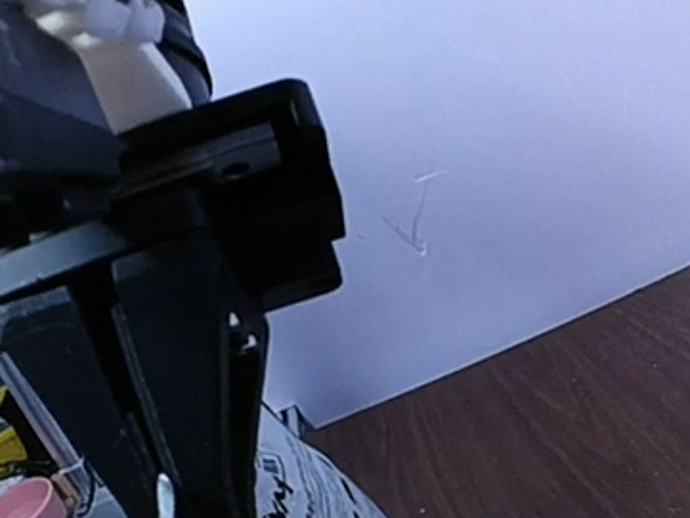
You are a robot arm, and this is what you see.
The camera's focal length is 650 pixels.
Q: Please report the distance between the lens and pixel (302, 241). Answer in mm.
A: 154 mm
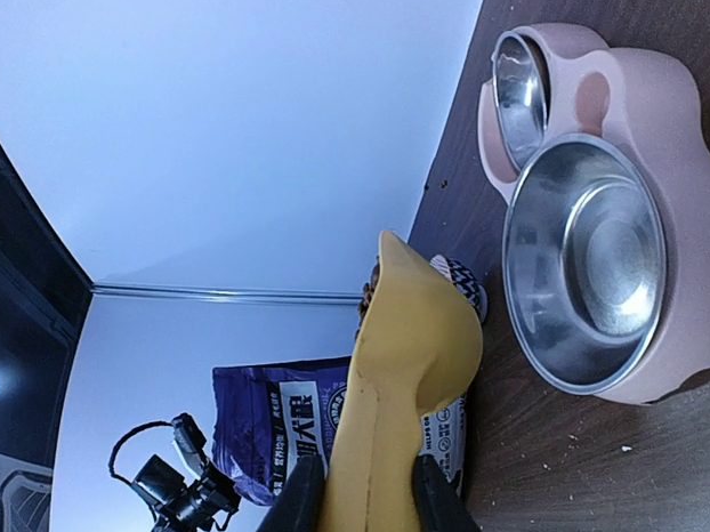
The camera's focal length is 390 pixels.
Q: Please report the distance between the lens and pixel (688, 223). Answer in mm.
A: 119 mm
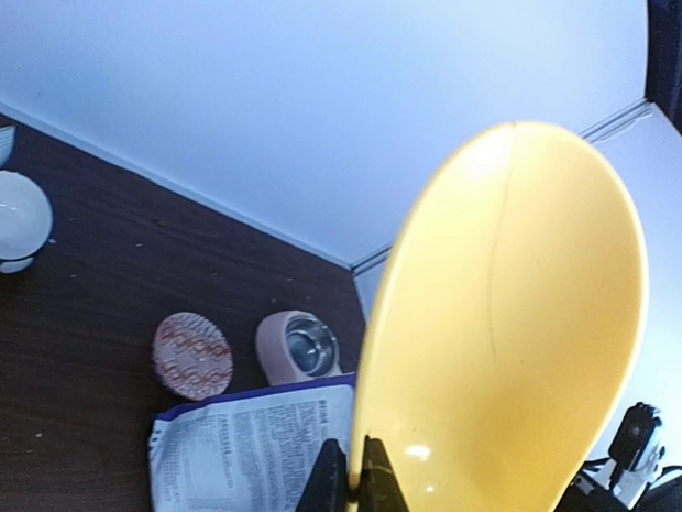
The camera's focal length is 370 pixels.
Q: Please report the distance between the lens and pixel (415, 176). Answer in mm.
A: 788 mm
